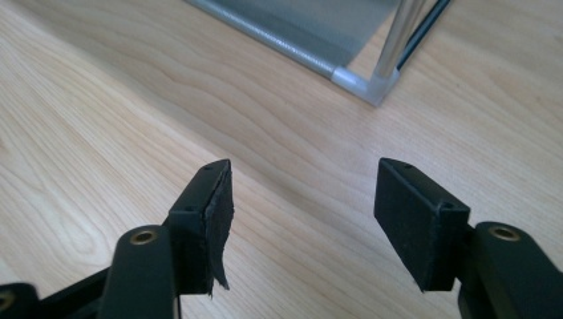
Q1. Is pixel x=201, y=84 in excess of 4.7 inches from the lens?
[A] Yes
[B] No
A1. [A]

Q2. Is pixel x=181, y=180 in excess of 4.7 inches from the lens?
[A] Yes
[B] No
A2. [A]

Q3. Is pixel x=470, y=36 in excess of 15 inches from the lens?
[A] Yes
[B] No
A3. [B]

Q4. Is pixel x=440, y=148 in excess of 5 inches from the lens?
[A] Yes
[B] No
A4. [A]

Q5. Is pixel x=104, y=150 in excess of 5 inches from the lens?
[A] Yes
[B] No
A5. [A]

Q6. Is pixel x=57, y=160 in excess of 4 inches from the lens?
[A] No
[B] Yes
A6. [B]

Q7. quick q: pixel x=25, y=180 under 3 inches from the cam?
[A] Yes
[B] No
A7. [B]

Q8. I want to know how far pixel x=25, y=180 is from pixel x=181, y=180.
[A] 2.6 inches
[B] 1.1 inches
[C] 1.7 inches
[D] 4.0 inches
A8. [D]

